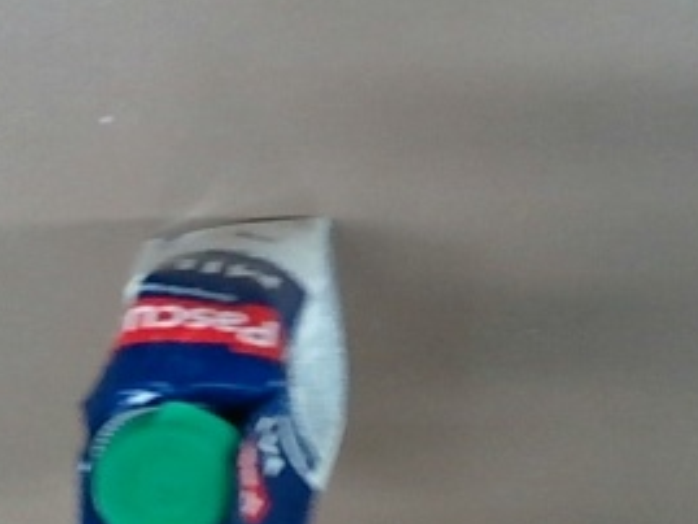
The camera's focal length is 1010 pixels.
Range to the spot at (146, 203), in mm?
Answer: Around 406 mm.
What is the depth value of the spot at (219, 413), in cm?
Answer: I'd say 24.1 cm.
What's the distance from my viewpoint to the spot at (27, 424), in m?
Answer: Looks like 0.427 m.
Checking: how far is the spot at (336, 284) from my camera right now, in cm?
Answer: Close to 41.5 cm.
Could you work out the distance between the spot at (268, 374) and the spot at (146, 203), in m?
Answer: Around 0.185 m.
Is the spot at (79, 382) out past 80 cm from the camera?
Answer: no
